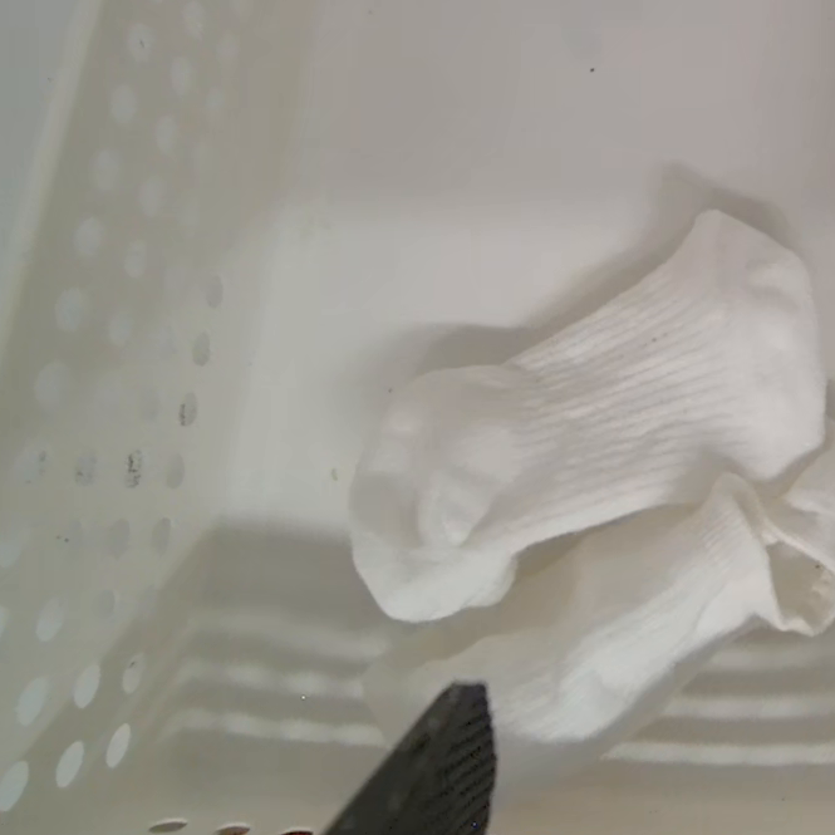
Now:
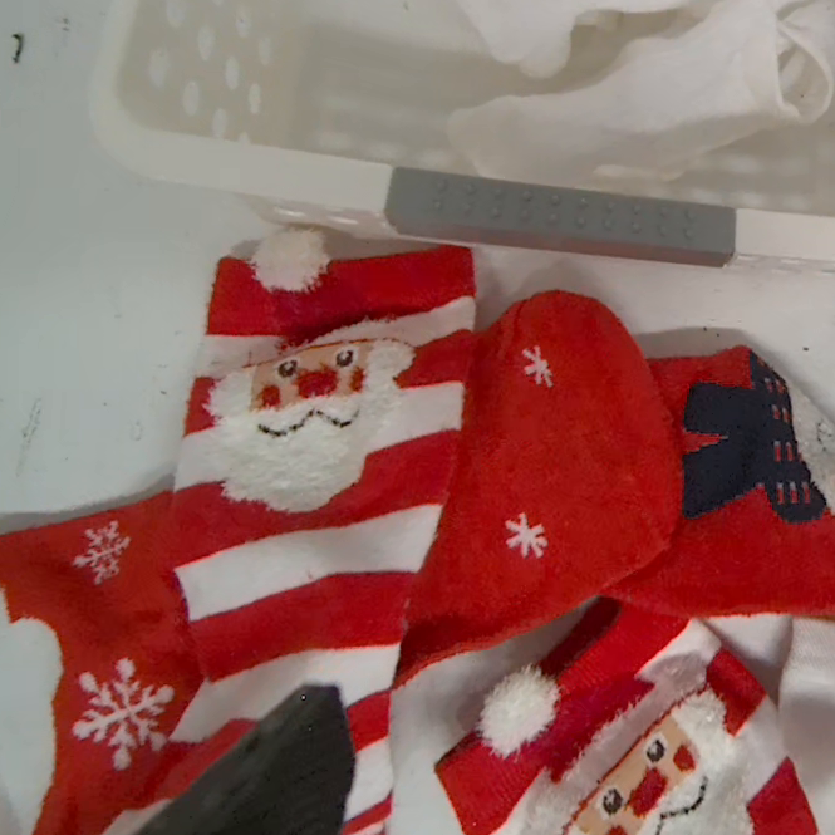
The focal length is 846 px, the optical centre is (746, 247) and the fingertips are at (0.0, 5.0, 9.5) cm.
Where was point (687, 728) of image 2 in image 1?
out of view
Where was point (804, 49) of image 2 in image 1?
[806, 553]
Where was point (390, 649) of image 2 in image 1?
out of view
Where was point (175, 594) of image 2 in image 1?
out of view
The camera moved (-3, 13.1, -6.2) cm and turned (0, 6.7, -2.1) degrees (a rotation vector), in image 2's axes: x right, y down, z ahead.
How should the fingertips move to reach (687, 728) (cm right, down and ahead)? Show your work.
In image 1: out of view, so can't triangulate
Estimated depth ≈ 23.4 cm
Right of the camera ≈ -1.6 cm
Down from the camera ≈ 12.5 cm
From the fingertips = (right, down, depth) - fingertips = (-1.6, 12.5, 23.4) - (0.0, 5.0, 9.5) = (-1.6, 7.5, 13.9) cm
Between the fingers? no
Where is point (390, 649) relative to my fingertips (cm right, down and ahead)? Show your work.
In image 1: out of view, so can't triangulate
Estimated depth ≈ 19.7 cm
Right of the camera ≈ -8.3 cm
Down from the camera ≈ 8.8 cm
From the fingertips = (right, down, depth) - fingertips = (-8.3, 8.8, 19.7) - (0.0, 5.0, 9.5) = (-8.3, 3.8, 10.2) cm
Between the fingers? no
